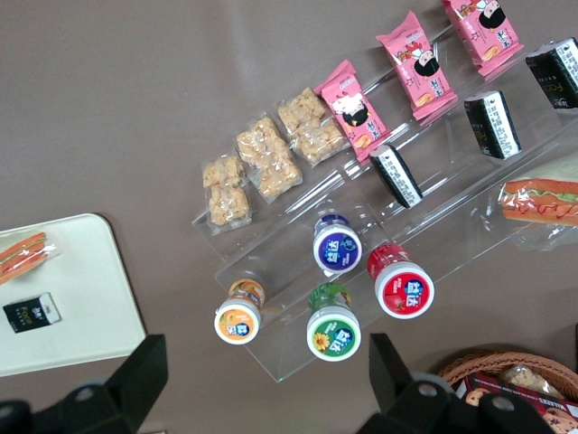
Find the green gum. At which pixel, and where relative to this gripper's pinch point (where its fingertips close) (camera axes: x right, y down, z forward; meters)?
(332, 330), offset (0.049, 0.060, 0.193)

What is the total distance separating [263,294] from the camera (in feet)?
1.613

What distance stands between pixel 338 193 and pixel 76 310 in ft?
1.665

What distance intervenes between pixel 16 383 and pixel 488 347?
34.37 inches

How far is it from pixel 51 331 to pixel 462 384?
0.717 meters

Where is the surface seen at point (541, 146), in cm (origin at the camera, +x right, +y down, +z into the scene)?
(28.8, -8.3, 40.0)

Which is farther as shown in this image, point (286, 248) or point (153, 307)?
point (153, 307)

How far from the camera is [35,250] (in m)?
0.573

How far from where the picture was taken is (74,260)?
0.598m

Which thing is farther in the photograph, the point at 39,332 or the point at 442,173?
the point at 39,332

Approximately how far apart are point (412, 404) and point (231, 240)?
19.86 inches

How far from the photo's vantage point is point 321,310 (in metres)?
0.354

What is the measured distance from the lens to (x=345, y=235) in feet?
1.276

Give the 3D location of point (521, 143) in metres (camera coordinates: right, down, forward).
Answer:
(0.313, -0.102, 0.472)

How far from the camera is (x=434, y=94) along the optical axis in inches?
17.76

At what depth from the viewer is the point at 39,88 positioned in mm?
539

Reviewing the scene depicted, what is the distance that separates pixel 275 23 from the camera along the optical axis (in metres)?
0.499

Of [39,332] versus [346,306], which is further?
[39,332]
